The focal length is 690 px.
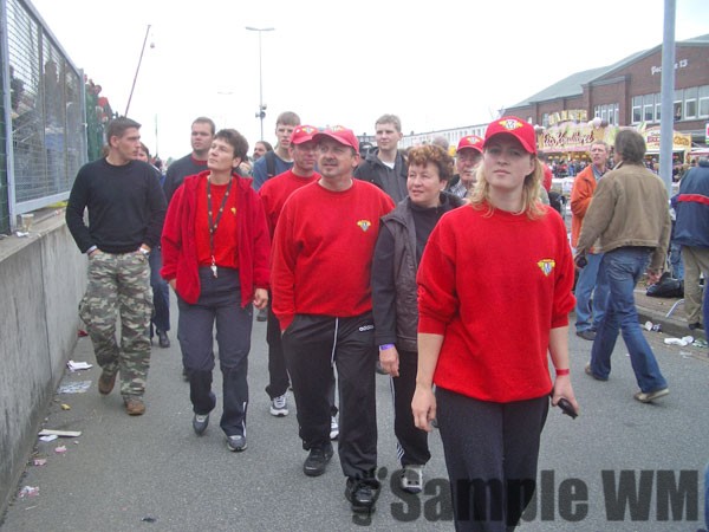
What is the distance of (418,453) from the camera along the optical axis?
13.2ft

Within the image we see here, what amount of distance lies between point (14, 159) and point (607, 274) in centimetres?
519

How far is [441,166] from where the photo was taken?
151 inches

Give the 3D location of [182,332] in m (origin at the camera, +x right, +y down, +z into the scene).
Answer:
(-1.19, 0.46, 4.75)

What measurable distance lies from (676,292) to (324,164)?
24.5ft

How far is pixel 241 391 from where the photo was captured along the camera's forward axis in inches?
186

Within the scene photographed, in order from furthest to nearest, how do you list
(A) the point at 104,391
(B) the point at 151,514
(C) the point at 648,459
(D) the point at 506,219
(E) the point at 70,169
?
(E) the point at 70,169 → (A) the point at 104,391 → (C) the point at 648,459 → (B) the point at 151,514 → (D) the point at 506,219

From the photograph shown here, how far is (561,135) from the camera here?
133 ft

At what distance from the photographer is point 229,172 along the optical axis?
4855mm

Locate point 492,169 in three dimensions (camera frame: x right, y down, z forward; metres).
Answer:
(0.54, -0.38, 2.71)

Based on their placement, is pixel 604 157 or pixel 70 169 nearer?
pixel 604 157

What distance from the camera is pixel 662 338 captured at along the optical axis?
7883mm

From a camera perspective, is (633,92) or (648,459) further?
(633,92)

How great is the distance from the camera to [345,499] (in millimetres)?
3930

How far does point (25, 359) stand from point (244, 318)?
1.48 m

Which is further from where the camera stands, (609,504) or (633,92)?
(633,92)

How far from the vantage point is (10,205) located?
5375mm

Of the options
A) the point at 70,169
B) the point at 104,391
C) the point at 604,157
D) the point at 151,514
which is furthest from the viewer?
the point at 70,169

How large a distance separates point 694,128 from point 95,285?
54357 mm

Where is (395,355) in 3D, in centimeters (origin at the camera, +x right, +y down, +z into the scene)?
(22, 48, 367)

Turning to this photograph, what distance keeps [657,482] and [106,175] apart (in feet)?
14.7

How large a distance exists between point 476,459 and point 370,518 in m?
1.33

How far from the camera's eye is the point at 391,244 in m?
3.75
